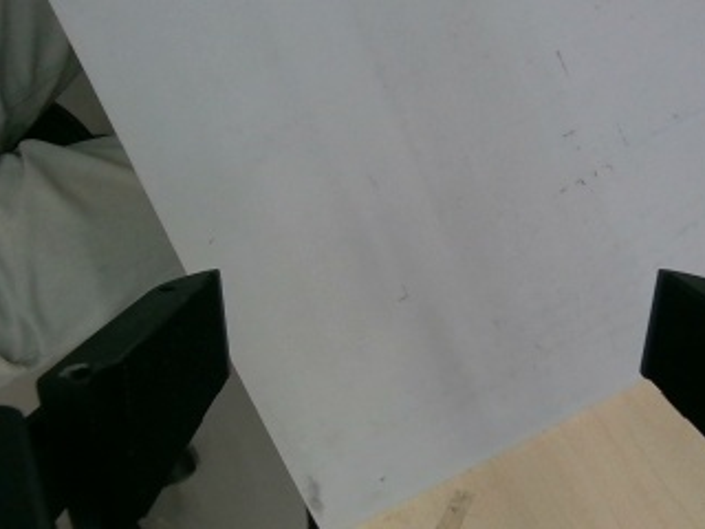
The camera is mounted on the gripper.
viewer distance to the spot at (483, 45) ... 254 millimetres.
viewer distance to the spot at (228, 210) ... 262 millimetres.
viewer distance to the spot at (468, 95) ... 255 millimetres.
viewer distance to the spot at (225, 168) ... 261 millimetres.
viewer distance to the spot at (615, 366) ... 255 millimetres.
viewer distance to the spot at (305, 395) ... 261 millimetres.
